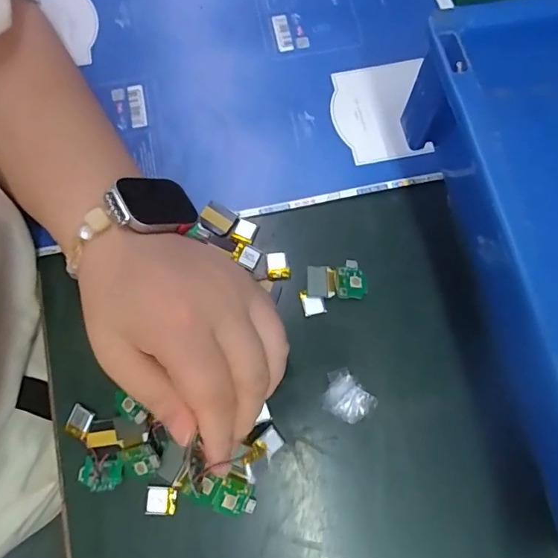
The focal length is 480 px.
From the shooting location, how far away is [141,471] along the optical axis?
0.924 feet

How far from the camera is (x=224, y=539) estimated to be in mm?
285

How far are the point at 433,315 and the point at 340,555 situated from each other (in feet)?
0.493

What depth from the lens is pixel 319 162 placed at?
1.099ft

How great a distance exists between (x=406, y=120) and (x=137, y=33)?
227 millimetres

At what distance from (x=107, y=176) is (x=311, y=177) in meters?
0.133

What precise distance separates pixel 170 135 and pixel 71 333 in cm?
15.7

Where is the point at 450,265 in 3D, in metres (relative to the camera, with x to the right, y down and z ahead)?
(0.112, -0.009, 0.313)

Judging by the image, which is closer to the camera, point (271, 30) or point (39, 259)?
point (39, 259)

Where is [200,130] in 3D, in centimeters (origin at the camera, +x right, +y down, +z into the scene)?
(-5.7, -10.8, 34.8)

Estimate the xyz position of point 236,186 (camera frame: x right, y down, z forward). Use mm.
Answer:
(-30, -65, 334)

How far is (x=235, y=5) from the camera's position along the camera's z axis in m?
0.364

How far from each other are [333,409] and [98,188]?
0.624ft

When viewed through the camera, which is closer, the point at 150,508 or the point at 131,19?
the point at 150,508

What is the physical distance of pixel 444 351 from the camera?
0.965 feet

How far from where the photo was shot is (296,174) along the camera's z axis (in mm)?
333

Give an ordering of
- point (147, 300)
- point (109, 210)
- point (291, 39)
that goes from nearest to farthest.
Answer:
point (147, 300) < point (109, 210) < point (291, 39)

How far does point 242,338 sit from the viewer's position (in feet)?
0.741

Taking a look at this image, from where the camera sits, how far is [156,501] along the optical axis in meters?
0.282

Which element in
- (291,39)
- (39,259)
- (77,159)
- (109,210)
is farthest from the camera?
(291,39)

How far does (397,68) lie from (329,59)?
50mm

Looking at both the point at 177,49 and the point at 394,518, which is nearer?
the point at 394,518

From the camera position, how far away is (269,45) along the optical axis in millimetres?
360
